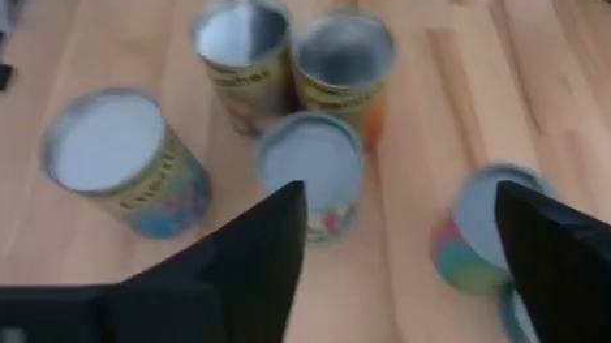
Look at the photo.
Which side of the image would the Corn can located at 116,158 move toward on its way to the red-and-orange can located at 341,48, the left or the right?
right
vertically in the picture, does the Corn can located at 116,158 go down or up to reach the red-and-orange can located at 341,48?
up
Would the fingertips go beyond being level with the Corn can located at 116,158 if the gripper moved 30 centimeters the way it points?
yes
